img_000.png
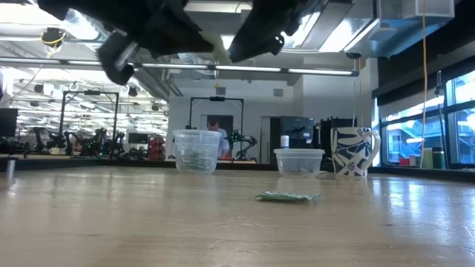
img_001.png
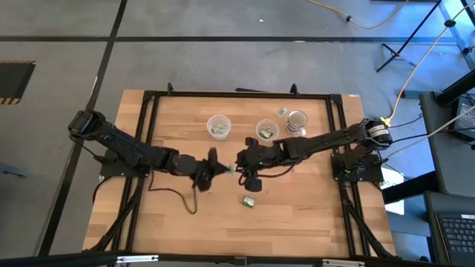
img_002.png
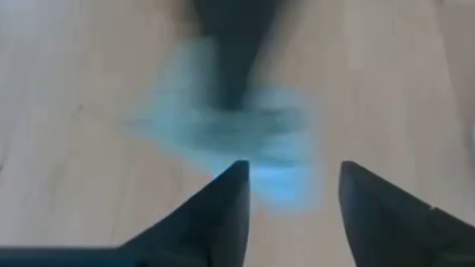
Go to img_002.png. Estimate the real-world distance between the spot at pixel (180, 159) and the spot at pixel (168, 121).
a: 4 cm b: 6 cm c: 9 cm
a

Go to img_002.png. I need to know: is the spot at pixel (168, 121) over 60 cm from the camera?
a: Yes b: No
b

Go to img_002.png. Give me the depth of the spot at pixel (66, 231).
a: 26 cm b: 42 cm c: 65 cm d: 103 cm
a

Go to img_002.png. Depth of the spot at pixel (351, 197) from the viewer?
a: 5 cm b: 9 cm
b

